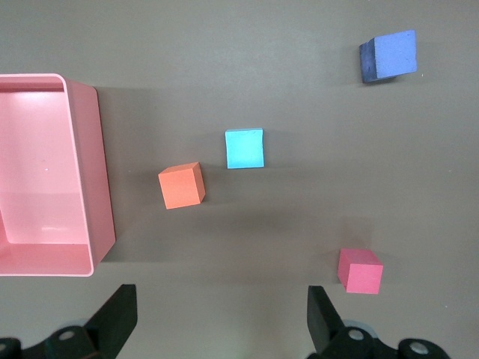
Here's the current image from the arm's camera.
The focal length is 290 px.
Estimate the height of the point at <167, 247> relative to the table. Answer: Around 0.0 centimeters
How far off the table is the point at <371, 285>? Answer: Around 5.7 centimeters
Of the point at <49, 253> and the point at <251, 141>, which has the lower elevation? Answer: The point at <49, 253>
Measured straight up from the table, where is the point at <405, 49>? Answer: Around 5.9 centimeters
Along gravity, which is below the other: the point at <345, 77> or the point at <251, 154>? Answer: The point at <345, 77>
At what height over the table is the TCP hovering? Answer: Around 37.5 centimeters
